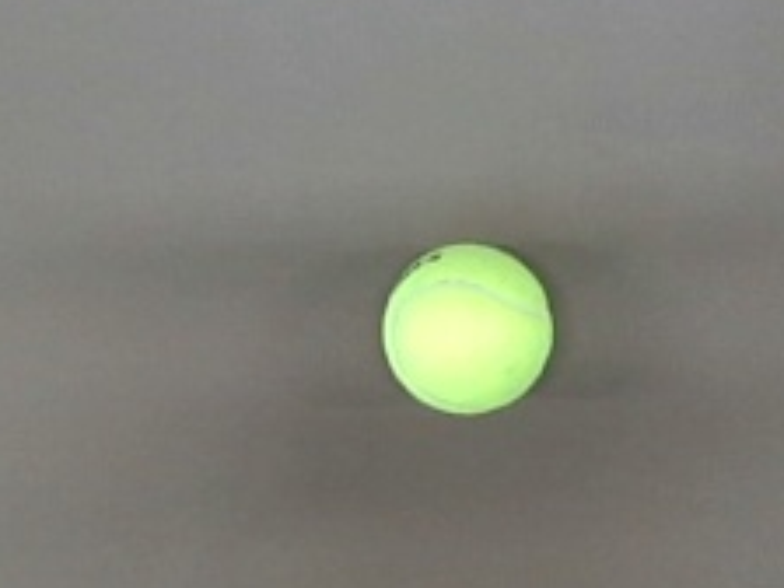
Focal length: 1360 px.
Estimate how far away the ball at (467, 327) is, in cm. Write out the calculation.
Real size ≈ 6.5 cm
Opposite edges: (467, 243), (467, 414)
Size in pixels = 414 − 243 = 171 px
Depth = focal length × real size / size in pixels = 1360 × 6.5 / 171 = 51.7 cm
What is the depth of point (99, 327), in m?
0.57
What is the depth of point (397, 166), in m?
0.55
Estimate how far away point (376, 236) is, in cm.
55.5
